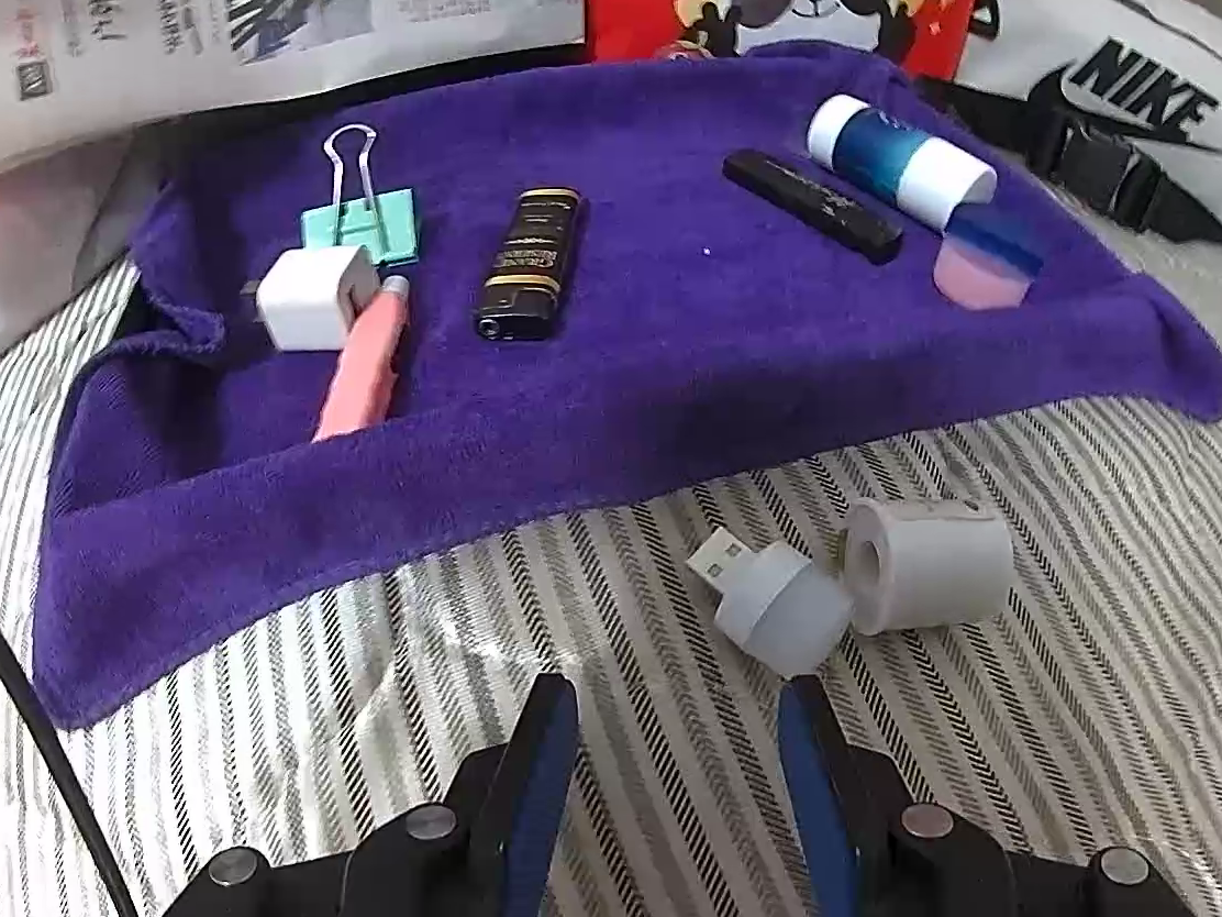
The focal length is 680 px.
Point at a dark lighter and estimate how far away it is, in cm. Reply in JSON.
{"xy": [528, 264], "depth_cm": 19.2}
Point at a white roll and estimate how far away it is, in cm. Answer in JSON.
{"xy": [925, 567], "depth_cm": 12.6}
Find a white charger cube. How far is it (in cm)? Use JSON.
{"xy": [309, 297], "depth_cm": 16.3}
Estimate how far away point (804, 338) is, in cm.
14.5
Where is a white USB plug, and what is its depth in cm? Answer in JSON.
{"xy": [776, 606], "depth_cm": 12.8}
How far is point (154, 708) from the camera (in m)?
0.123
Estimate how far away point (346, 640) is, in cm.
13.8
